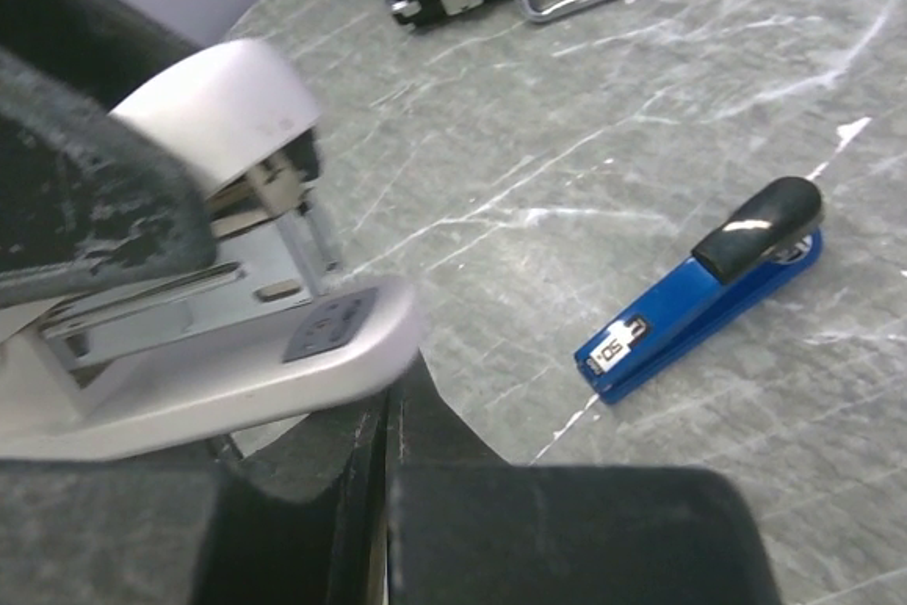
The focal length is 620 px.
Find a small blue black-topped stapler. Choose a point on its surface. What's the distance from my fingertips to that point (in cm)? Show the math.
Where the fingertips would meet: pixel (395, 357), depth ≈ 14.9 cm
Small blue black-topped stapler: pixel (769, 240), depth ≈ 29.6 cm
Forward = object depth - fingertip depth = 29.6 - 14.9 = 14.7 cm
Right of the fingertips ≈ 17.6 cm
Down from the fingertips ≈ -3.8 cm
Total distance = √(forward² + right² + down²) = √(14.7² + 17.6² + (-3.8)²) = 23.2 cm
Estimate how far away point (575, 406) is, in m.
0.360
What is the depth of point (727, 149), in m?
0.379
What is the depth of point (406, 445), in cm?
8.4
